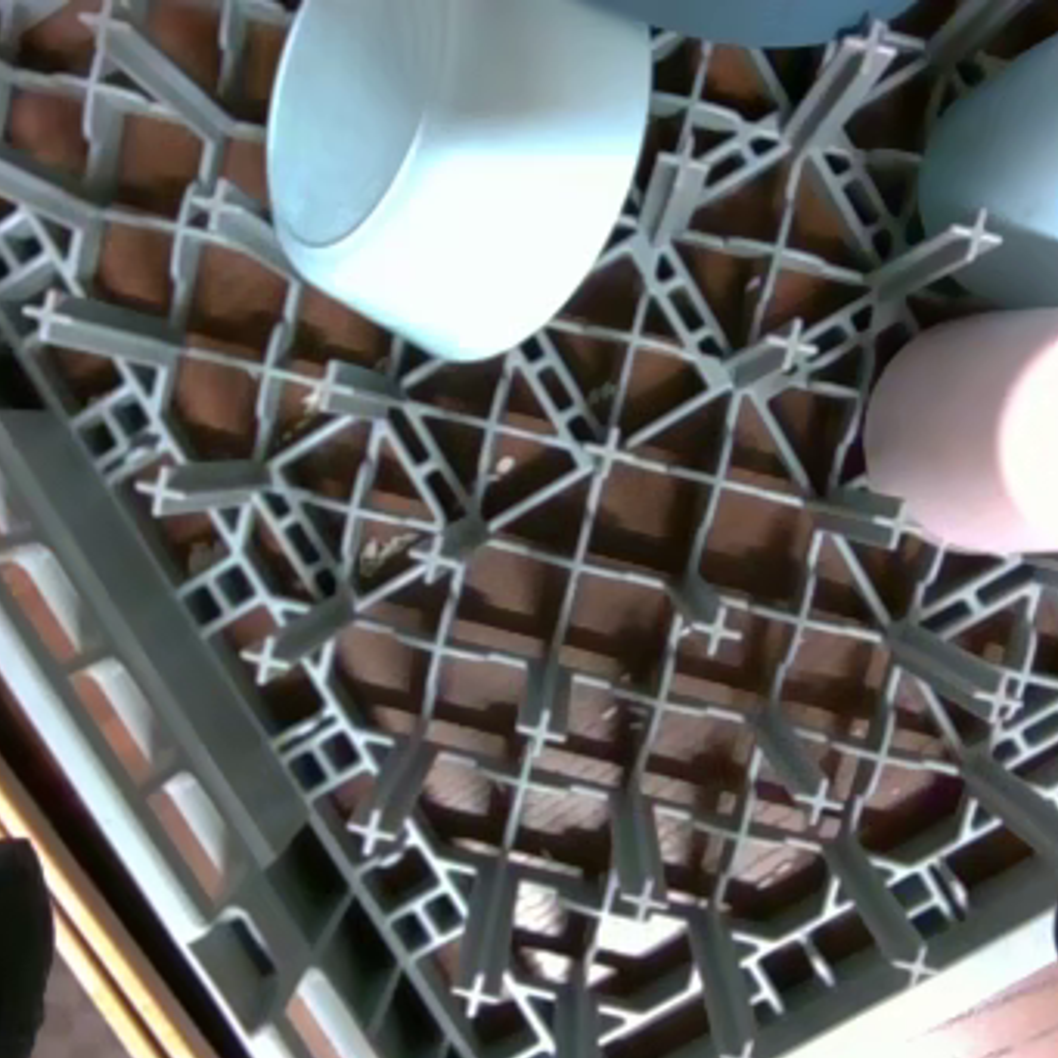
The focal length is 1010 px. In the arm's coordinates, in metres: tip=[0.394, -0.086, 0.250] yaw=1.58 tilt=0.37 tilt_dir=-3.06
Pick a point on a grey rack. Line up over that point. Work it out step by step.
Grey rack: at (591, 1028)
Where the gripper would land: (576, 615)
Error right in the image ≈ 0.005 m
Error up in the image ≈ -0.134 m
Image right, in the arm's axes = (cos(yaw), sin(yaw)) = (cos(1.58), sin(1.58)) = (-0.009, 1.000)
Image up, in the arm's axes = (-sin(yaw), cos(yaw)) = (-1.000, -0.009)
Move = error right × image right + error up × image up = 0.005 × (-0.009, 1.000) + (-0.134) × (-1.000, -0.009) = (0.134, 0.006) m
Goal = tip + move = (0.394, -0.086) + (0.134, 0.006) = (0.528, -0.080) m
Length of the move = √(0.134² + 0.006²) = 0.134 m
Already lined up (within 0.02 m)? 0.134 ≥ 0.02, so no
